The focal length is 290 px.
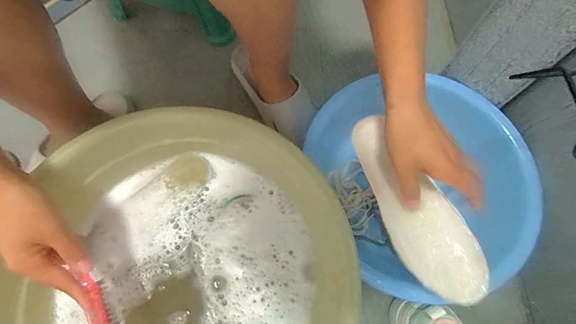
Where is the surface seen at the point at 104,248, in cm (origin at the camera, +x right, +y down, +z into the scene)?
(-24.7, 11.6, 39.1)

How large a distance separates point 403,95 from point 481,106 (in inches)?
10.36

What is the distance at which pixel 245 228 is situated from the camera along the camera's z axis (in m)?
0.401

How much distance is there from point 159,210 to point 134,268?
0.080m

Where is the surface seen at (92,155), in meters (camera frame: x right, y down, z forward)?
(-0.254, -0.008, 0.377)

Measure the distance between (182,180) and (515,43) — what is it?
0.486 metres

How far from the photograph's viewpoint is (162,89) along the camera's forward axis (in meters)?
0.666

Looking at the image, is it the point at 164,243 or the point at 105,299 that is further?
the point at 164,243

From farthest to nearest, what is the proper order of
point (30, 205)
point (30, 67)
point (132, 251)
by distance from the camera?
point (132, 251)
point (30, 67)
point (30, 205)

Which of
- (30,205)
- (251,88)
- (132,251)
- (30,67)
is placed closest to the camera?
(30,205)

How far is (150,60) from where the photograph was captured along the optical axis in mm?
646

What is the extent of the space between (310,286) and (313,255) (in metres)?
0.038

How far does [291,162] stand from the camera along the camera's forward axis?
1.210 ft

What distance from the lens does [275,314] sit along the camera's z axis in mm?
370

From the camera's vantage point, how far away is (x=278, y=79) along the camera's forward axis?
17.83 inches

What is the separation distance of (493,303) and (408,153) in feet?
1.178

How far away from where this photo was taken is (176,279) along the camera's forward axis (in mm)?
386

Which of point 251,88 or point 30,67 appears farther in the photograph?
point 251,88

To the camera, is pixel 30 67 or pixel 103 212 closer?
pixel 30 67

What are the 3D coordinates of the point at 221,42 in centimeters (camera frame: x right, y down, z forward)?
(-12.9, -23.5, 56.9)

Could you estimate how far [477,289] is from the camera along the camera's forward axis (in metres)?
0.289

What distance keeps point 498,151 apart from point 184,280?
49.9cm

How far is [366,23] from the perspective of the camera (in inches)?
23.77
